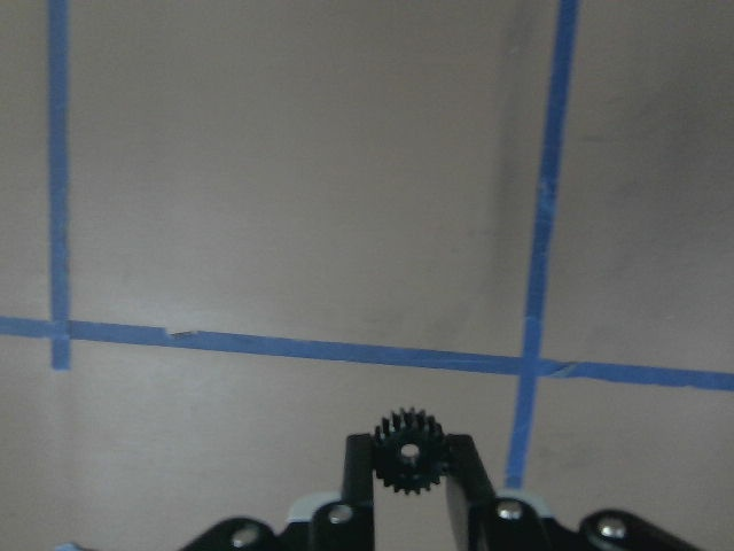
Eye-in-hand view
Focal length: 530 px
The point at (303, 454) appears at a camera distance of 290 millimeters.
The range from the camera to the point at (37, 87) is 259 millimeters.
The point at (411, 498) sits 290 millimeters from the camera.
